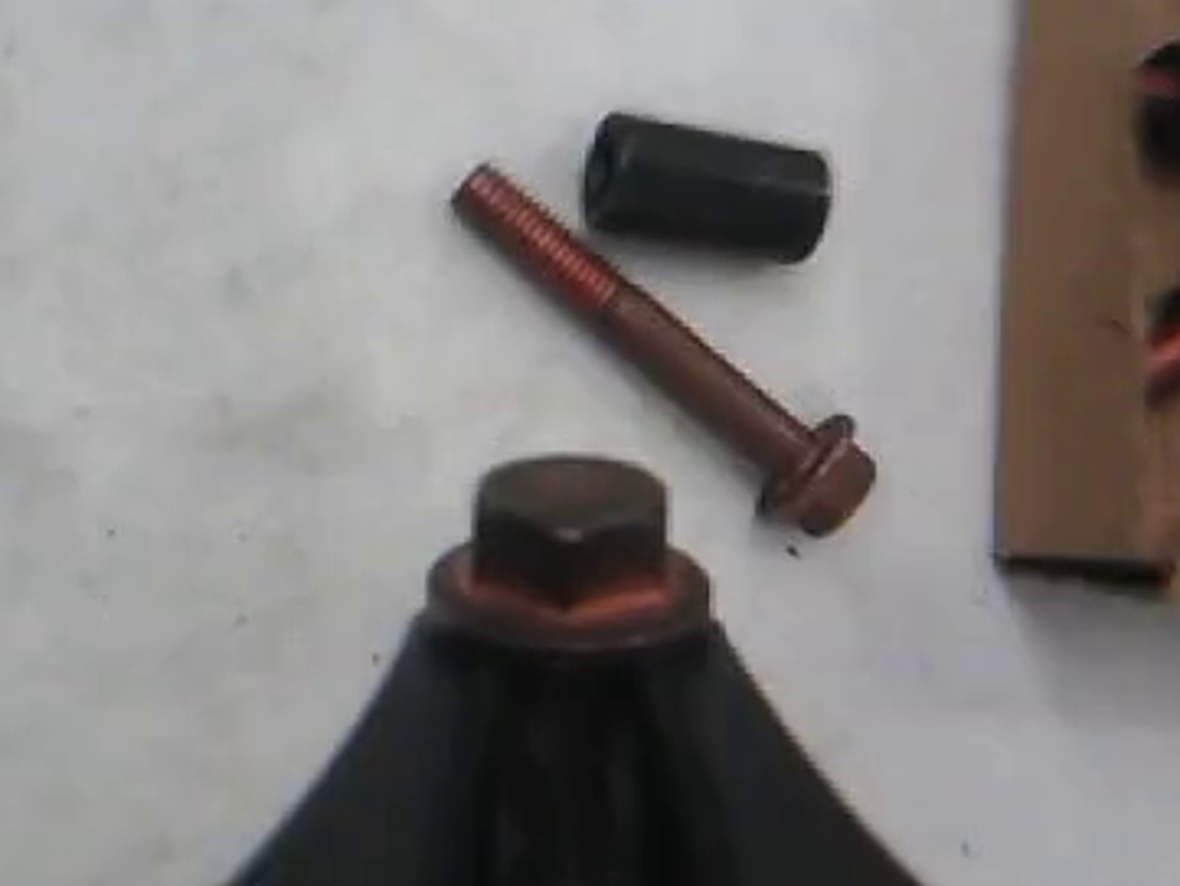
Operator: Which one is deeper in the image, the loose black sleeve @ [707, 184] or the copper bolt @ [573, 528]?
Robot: That would be the loose black sleeve.
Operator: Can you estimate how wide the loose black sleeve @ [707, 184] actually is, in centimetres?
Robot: The loose black sleeve @ [707, 184]: about 1.7 cm.
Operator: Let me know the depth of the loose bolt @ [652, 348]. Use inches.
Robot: The camera is 9.1 in from the loose bolt @ [652, 348].
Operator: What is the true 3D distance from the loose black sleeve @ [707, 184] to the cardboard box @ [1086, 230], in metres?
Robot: Best guess: 0.058 m.
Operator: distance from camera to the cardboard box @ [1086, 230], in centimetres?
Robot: Somewhere near 23.8 cm.
